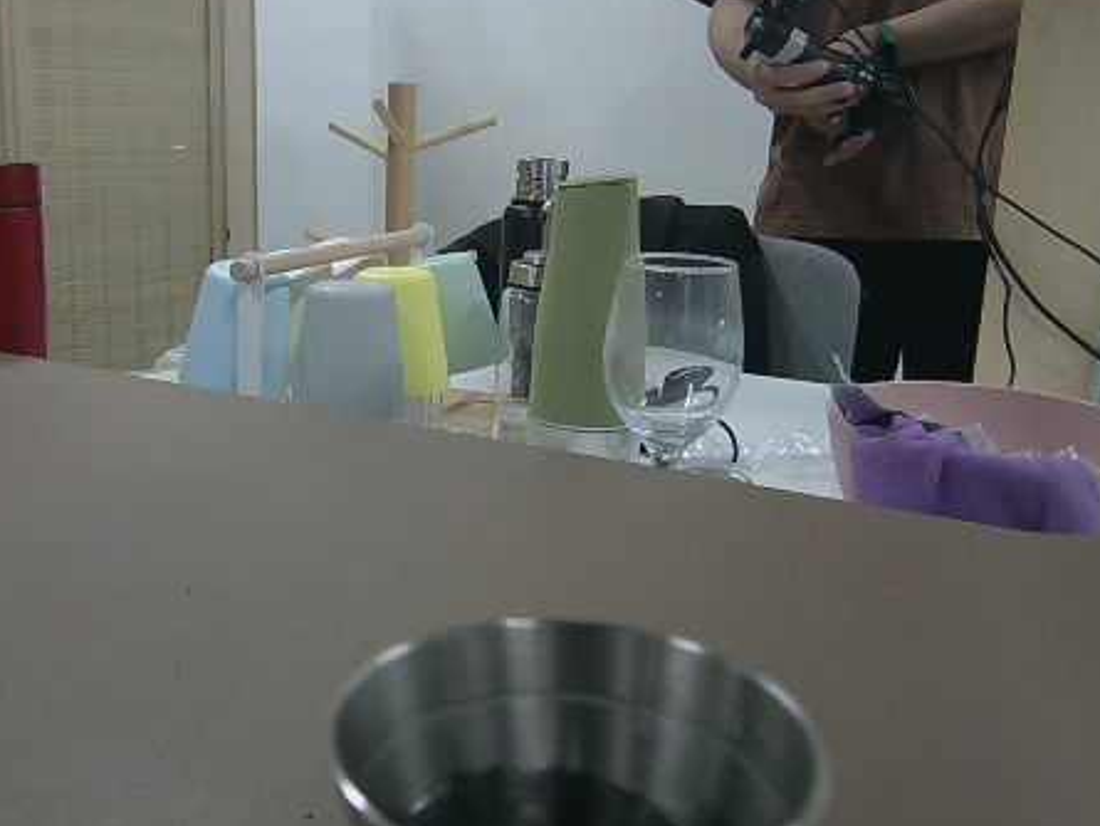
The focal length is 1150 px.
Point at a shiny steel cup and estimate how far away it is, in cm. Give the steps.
Pixel: (577, 790)
Endpoints: (339, 787), (826, 787)
Span in pixels = 826 − 339 = 487 px
Real span ≈ 9.0 cm
Depth = focal length × real span ÷ span in pixels = 1150 × 9.0 ÷ 487 = 21.3 cm
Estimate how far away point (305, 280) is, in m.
0.790
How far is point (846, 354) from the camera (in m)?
1.317
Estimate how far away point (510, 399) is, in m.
0.852
